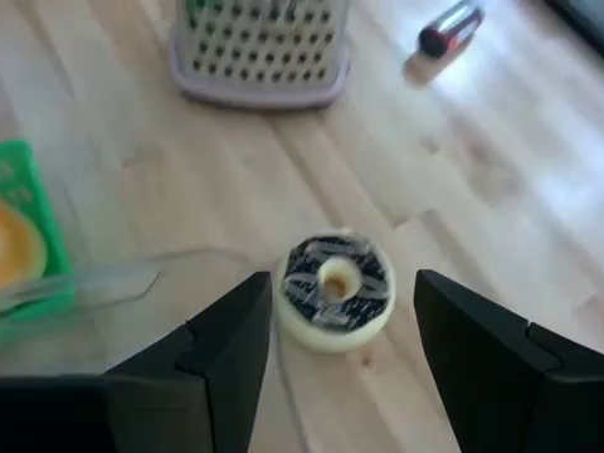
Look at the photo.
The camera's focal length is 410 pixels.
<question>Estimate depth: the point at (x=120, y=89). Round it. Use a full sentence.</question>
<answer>The estimated depth of the point at (x=120, y=89) from the camera is 0.35 meters.</answer>
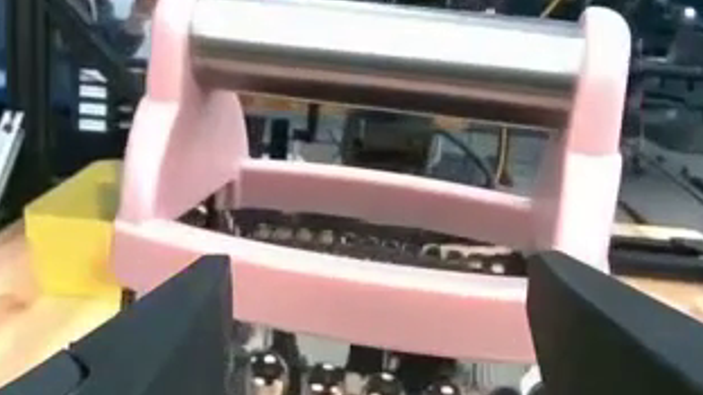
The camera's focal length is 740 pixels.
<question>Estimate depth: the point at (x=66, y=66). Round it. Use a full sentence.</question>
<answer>The estimated depth of the point at (x=66, y=66) from the camera is 0.73 meters.</answer>
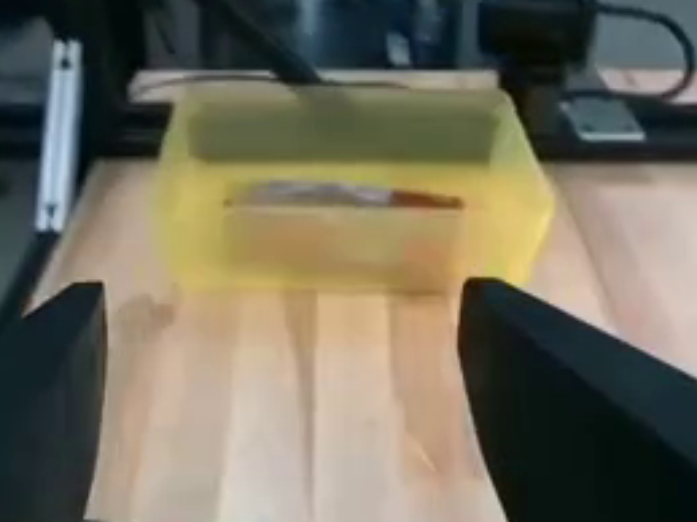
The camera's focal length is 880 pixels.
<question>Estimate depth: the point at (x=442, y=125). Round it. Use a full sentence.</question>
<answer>The estimated depth of the point at (x=442, y=125) from the camera is 0.70 meters.</answer>
